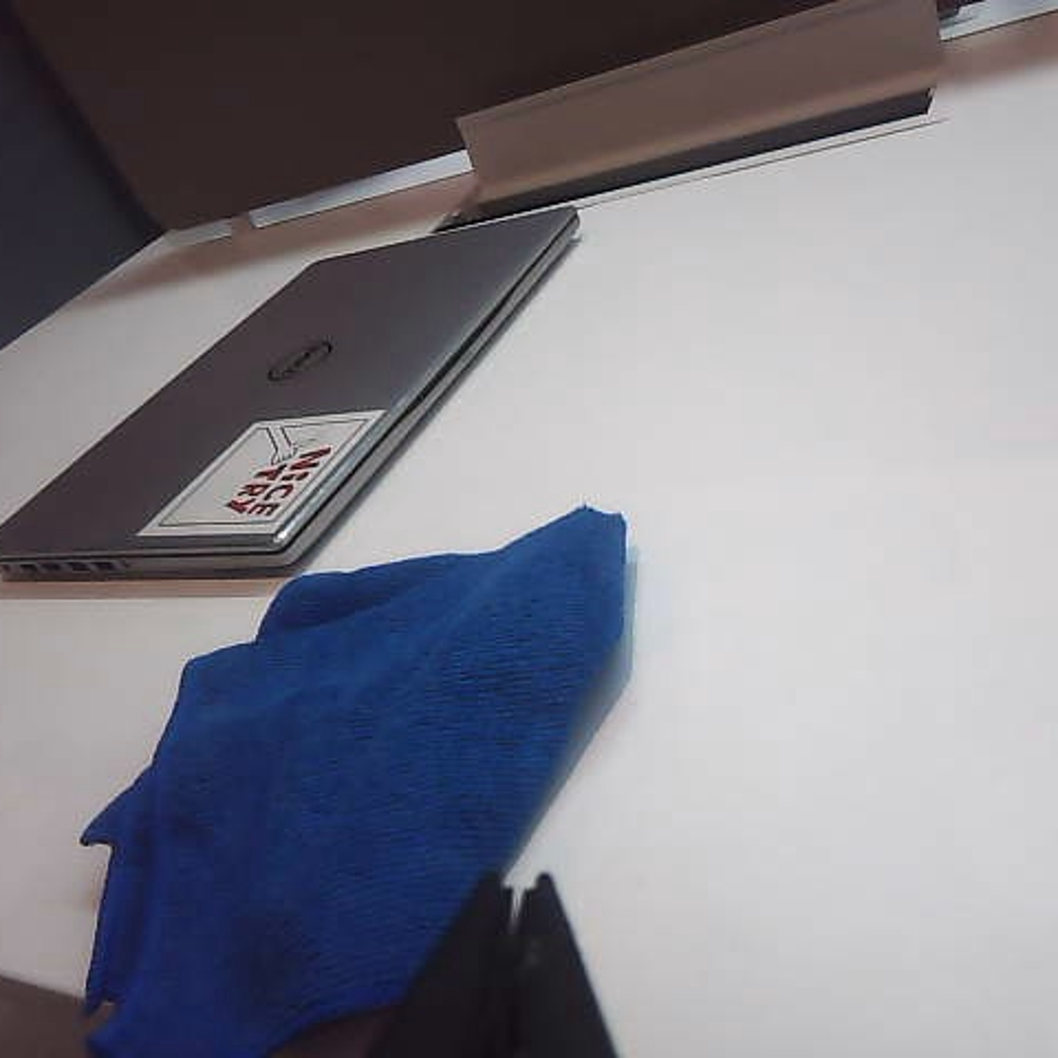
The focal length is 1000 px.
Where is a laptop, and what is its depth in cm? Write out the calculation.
Pixel: (296, 397)
Edges: (109, 578), (548, 212)
Apparent span = sqrt((548 - 109)**2 + (578 - 212)**2) = 572 px
True span ~ 33.9 cm
Depth = focal length * true span / apparent span = 1000 * 33.9 / 572 = 59.3 cm
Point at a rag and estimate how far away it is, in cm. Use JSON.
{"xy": [362, 796], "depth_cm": 27.0}
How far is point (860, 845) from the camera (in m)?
0.234
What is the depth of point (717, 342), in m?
0.459
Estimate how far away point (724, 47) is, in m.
0.701
